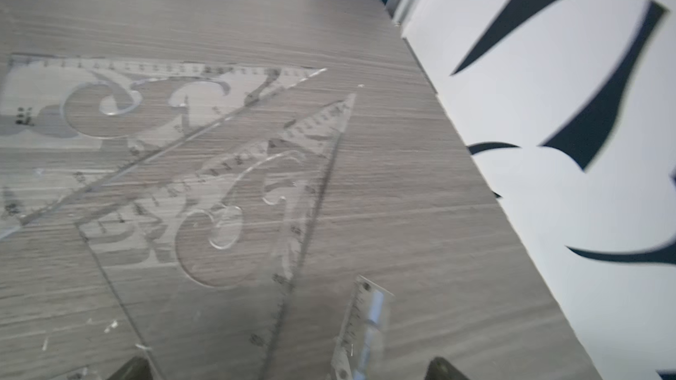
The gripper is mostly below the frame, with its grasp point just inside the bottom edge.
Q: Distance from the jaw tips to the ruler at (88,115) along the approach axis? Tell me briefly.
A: 12.9 cm in the pointing direction.
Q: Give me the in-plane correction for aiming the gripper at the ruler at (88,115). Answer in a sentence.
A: The move is 14.1 cm to the left and 5.9 cm up.
